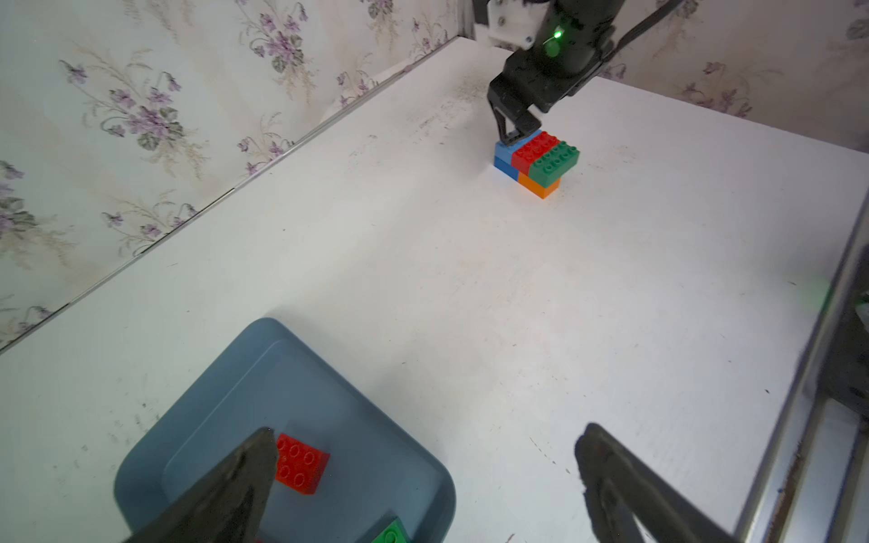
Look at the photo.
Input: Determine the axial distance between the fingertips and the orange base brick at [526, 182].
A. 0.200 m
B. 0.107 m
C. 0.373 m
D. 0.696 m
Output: C. 0.373 m
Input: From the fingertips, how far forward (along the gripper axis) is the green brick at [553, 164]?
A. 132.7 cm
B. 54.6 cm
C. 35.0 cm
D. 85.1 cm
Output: C. 35.0 cm
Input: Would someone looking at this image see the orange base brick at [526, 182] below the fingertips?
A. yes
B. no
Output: B. no
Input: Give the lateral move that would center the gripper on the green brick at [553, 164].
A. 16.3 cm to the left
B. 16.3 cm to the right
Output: B. 16.3 cm to the right
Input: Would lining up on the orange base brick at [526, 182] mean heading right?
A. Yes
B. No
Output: A. Yes
